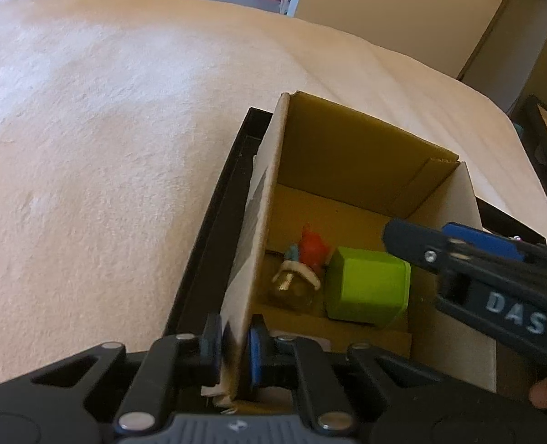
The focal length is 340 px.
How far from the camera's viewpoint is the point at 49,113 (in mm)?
285

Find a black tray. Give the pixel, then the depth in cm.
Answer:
(213, 229), 25.0 cm

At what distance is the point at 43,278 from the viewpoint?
0.641 ft

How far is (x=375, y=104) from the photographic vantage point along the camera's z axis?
0.45 m

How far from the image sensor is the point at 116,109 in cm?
30.9

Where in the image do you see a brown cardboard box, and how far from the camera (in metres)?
(354,152), 0.248 metres

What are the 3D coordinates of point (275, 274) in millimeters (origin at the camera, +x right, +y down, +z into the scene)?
(2, 37, 237)

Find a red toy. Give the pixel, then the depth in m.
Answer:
(313, 247), 0.230 m

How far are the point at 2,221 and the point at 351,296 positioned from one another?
0.27 m

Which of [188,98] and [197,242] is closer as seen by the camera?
[197,242]

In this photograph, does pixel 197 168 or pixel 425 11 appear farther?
pixel 425 11

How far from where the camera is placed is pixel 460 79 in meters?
1.46

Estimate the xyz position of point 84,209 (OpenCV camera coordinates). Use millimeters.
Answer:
(-146, -11, 234)

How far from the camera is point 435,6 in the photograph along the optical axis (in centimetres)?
116.4

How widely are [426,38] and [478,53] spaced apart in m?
0.29

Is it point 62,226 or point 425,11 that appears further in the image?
point 425,11

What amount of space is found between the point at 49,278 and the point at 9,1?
0.71 meters

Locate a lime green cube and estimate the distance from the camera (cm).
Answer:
[368, 286], 20.8 cm

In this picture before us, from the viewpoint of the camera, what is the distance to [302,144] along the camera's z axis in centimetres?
24.9

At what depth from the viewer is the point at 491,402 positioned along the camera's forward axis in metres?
0.06

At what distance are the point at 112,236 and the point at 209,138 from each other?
0.14 m
